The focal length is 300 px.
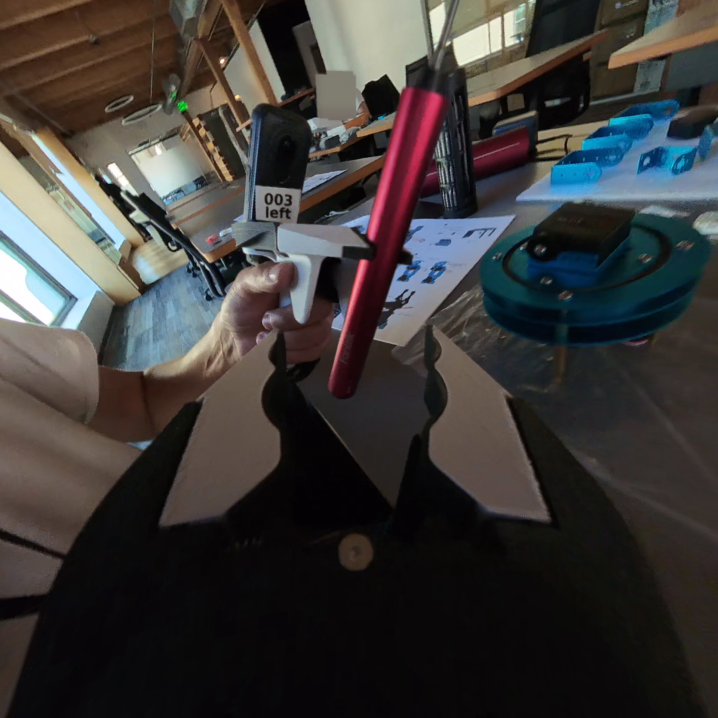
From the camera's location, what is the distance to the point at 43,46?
12.850 feet

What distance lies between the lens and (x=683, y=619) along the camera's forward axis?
12.4cm

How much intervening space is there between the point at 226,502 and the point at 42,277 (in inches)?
197.77

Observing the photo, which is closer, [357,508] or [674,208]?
[357,508]

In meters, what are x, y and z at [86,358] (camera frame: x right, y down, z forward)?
(-0.270, -0.001, 0.299)

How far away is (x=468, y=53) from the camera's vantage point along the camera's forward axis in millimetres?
3951

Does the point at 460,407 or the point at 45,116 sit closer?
the point at 460,407

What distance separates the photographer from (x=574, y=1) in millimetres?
1762

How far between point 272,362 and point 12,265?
4.746 m

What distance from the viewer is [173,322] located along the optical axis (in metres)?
2.920

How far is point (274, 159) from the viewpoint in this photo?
0.234 meters

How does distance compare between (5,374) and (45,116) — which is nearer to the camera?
(5,374)

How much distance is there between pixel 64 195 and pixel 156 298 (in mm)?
2231

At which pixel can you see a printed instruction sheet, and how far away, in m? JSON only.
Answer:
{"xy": [447, 241], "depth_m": 0.448}

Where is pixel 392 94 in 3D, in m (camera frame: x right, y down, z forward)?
(0.373, -2.949, 3.357)

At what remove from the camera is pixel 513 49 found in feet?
11.743

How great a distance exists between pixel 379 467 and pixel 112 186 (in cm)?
683.8

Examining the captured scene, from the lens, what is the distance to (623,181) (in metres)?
0.384

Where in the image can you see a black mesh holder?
[454, 155]
